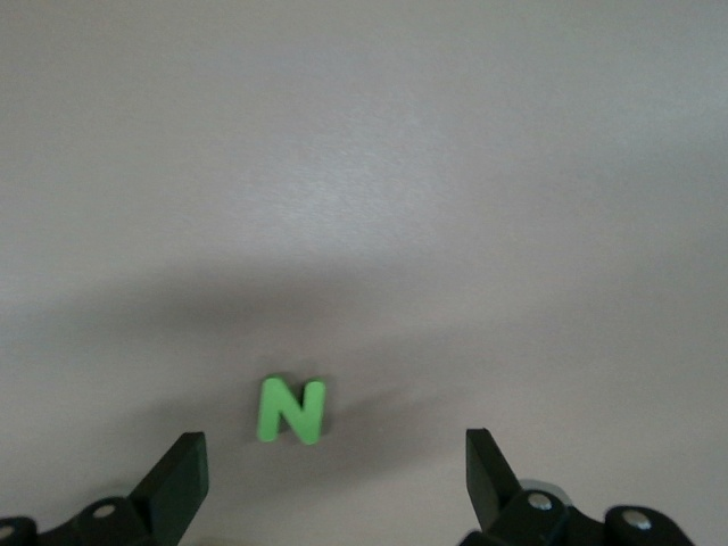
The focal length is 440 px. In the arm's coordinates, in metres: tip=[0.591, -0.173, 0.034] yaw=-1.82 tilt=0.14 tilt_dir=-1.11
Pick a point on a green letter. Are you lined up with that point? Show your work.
Green letter: at (304, 418)
Where the gripper would land: (333, 399)
Offset right in the image ≈ -0.014 m
Offset up in the image ≈ -0.007 m
Image right, in the arm's axes = (cos(yaw), sin(yaw)) = (cos(-1.82), sin(-1.82)) = (-0.247, -0.969)
Image up, in the arm's axes = (-sin(yaw), cos(yaw)) = (0.969, -0.247)
Move = offset right × image right + offset up × image up = -0.014 × (-0.247, -0.969) + (-0.007) × (0.969, -0.247) = (-0.003, 0.015) m
Goal = tip + move = (0.591, -0.173) + (-0.003, 0.015) = (0.588, -0.158) m
Distance to move = √((-0.003)² + 0.015²) = 0.015 m
Lined up (within 0.02 m)? 0.015 < 0.02, so yes
